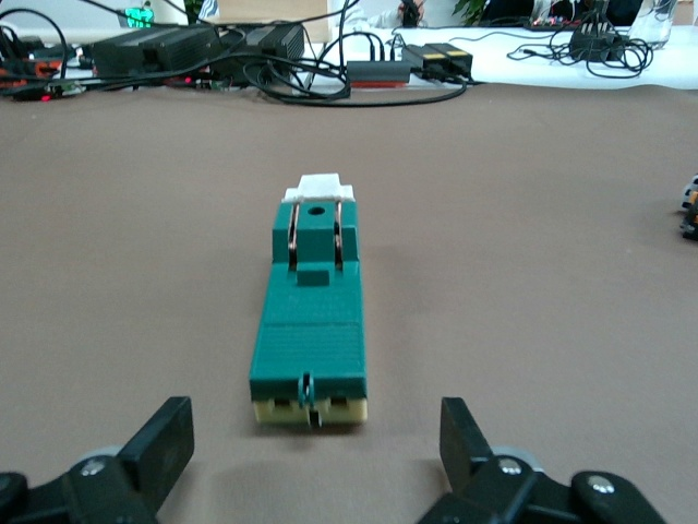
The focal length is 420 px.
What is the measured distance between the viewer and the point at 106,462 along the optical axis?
4.18 inches

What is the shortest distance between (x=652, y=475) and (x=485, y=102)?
0.48 meters

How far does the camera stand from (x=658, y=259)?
257 millimetres

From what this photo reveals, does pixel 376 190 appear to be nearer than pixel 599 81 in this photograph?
Yes

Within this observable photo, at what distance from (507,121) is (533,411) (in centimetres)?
38.6

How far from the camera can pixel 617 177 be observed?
35.2 centimetres

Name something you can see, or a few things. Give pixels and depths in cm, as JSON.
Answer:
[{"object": "switch", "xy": [311, 323], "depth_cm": 17.4}]

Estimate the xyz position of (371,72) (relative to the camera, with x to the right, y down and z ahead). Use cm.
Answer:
(2.8, -27.9, 60.5)

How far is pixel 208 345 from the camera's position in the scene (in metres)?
0.21

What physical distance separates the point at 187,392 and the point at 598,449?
0.17 m

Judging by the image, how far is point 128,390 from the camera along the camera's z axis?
18.5 centimetres

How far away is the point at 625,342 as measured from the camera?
203 millimetres

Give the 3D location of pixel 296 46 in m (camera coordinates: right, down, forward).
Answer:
(-0.092, -0.359, 0.686)

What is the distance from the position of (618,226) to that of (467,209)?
10.2 cm

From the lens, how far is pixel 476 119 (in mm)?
481

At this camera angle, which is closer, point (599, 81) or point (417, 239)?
point (417, 239)

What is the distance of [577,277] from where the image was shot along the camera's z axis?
244 millimetres

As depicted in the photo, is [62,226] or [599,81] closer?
[62,226]
